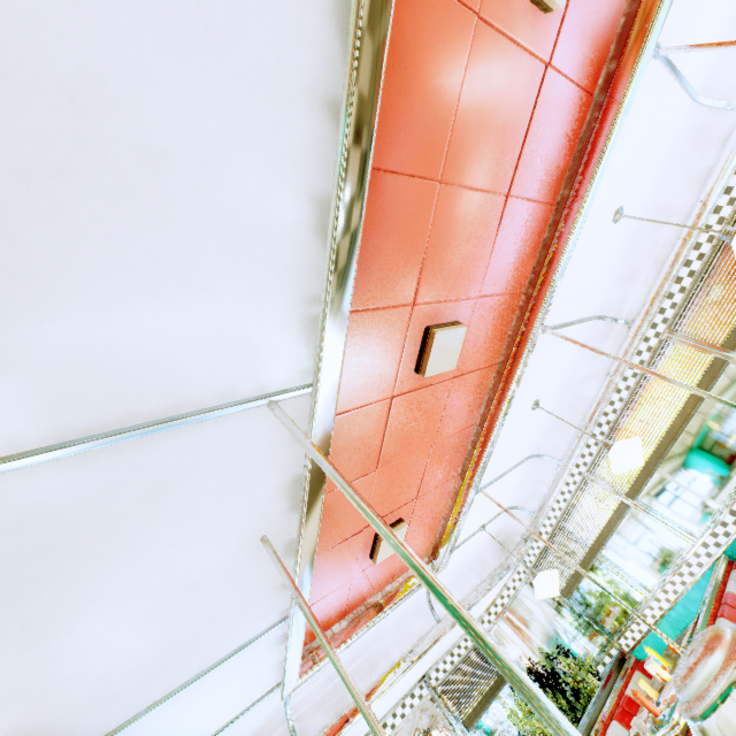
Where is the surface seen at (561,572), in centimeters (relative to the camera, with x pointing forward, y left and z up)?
(532, -280, -295)

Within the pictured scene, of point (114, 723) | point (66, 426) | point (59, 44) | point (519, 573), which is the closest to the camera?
point (59, 44)

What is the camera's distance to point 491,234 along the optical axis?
241cm

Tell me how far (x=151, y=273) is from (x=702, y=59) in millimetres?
4345

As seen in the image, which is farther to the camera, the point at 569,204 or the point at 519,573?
the point at 519,573

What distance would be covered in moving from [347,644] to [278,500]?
244 cm

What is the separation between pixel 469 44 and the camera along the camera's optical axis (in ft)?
5.44

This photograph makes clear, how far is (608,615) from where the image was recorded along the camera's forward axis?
498 centimetres

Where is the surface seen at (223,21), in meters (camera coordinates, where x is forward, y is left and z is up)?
(1.01, 0.40, 0.95)

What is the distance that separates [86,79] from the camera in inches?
35.5

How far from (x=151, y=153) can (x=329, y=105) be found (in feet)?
2.04

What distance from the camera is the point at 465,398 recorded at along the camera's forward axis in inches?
127

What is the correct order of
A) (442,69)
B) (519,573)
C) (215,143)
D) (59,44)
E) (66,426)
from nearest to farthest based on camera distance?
(59,44), (215,143), (66,426), (442,69), (519,573)

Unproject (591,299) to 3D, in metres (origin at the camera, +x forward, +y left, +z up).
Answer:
(3.79, -2.30, 0.70)

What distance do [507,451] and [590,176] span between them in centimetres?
289

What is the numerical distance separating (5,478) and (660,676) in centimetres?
557

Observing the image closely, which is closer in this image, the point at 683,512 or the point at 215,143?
the point at 215,143

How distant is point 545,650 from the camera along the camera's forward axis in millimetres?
5457

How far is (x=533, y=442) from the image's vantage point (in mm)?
4781

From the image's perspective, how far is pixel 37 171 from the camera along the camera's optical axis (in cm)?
92

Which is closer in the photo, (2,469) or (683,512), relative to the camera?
(2,469)

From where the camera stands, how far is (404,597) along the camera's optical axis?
13.1ft

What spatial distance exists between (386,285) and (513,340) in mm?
1675
